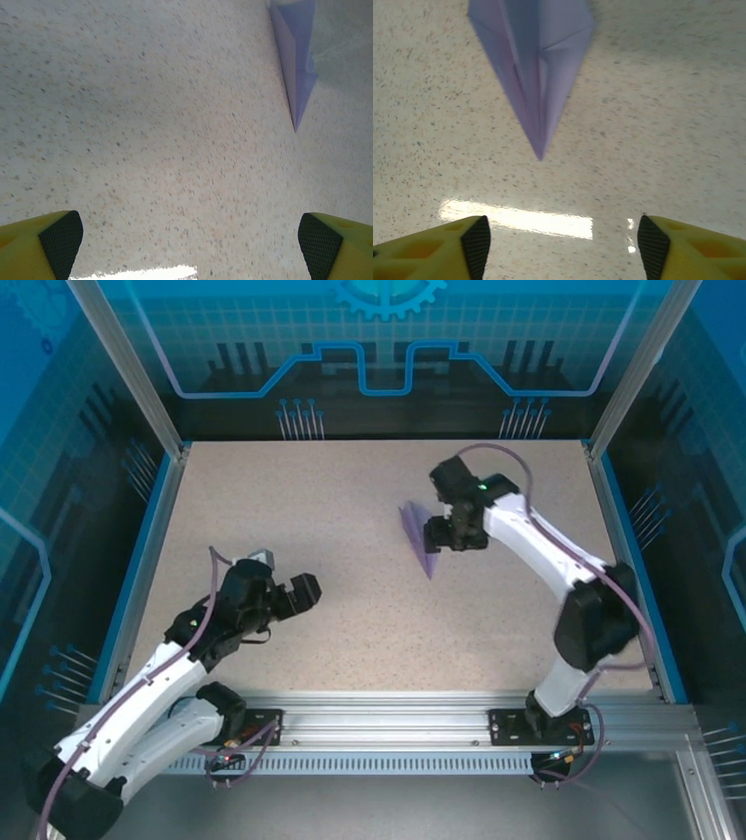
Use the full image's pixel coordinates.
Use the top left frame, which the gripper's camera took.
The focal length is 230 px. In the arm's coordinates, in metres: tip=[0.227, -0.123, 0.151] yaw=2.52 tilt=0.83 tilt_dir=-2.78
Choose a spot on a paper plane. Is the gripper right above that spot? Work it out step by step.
Paper plane: at (296, 64)
Spot straight below the gripper: (112, 199)
Gap right in the image ≈ 0.259 m
Gap up in the image ≈ 0.197 m
Image right, in the arm's axes = (cos(yaw), sin(yaw)) = (cos(2.52), sin(2.52)) = (-0.813, 0.582)
Image up, in the arm's axes = (-sin(yaw), cos(yaw)) = (-0.582, -0.813)
Move = gap right * image right + gap up * image up = 0.259 * (-0.813, 0.582) + 0.197 * (-0.582, -0.813) = (-0.325, -0.009) m
New position = tip + move = (0.227, -0.123) + (-0.325, -0.009) = (-0.098, -0.132) m
Distance to move = sqrt((-0.325)^2 + (-0.009)^2) = 0.325 m
Lined up (within 0.02 m)? 0.325 >= 0.02, so no
